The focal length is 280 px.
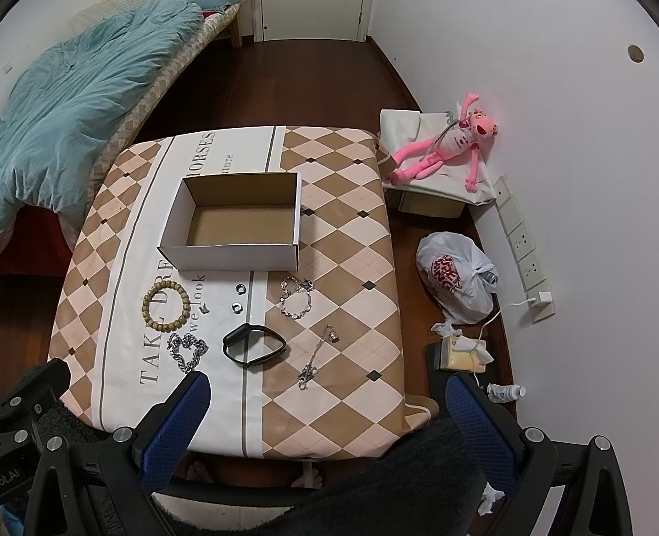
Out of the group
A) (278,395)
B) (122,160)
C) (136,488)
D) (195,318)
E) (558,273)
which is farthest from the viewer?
(558,273)

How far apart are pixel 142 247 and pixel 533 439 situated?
49.6cm

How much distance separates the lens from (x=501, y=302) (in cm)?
77.4

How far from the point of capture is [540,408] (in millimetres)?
542

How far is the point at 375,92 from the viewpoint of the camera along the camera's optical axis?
4.714ft

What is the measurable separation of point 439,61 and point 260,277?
4.077 feet

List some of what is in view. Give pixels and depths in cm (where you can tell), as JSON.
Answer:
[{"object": "crystal bracelet", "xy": [296, 298]}, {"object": "black wristband", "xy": [254, 344], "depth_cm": 33.7}, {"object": "silver chain", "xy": [187, 348]}, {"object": "power strip", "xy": [525, 252], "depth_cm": 65.8}, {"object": "plastic bag", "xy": [456, 275], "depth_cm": 70.0}, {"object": "pink plush toy", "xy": [444, 151], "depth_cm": 84.1}]

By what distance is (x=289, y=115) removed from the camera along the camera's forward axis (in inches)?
49.41

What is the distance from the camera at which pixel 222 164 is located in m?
0.469

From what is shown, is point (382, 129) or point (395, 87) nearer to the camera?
point (382, 129)

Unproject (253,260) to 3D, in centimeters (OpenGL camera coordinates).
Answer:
(-9.6, 1.1, -35.0)

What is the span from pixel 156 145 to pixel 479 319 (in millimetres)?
993

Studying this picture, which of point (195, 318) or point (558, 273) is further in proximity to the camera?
point (558, 273)

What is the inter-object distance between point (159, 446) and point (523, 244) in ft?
2.827

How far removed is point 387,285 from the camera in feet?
1.261

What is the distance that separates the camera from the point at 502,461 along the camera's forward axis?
5.7cm

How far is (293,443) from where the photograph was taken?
28.6cm

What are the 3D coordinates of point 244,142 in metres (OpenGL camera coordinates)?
(-0.163, 0.247, -0.499)
